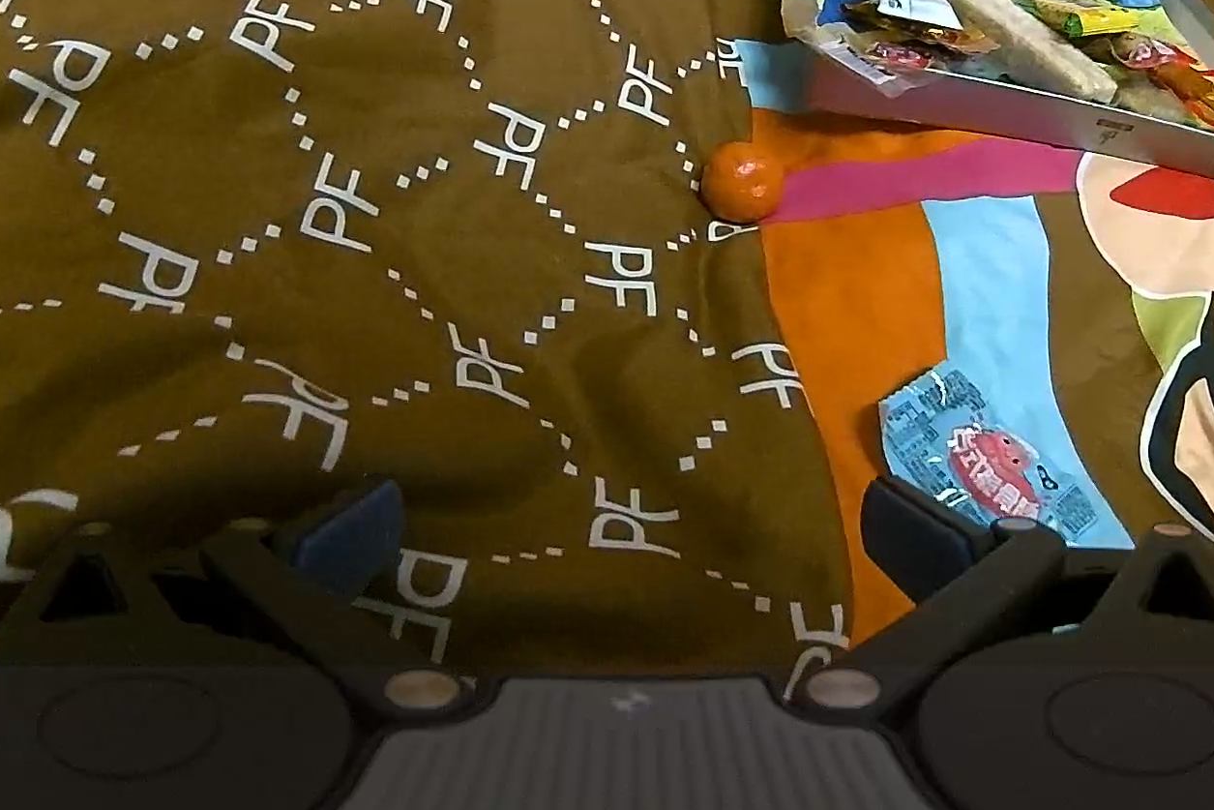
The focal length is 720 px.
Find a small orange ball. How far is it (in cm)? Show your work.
Position in the image: (743, 179)
Opposite edges: (702, 173), (782, 193)
Size in pixels = sqrt((782 - 702)**2 + (193 - 173)**2) = 82 px
Physical size ~ 3.6 cm
Distance = focal length * physical size / size in pixels = 720 * 3.6 / 82 = 31.6 cm
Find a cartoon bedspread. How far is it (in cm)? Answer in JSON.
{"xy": [297, 97], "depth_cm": 21.3}
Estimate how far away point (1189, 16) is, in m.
0.409
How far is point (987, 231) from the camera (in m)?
0.291
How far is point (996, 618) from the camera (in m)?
0.071
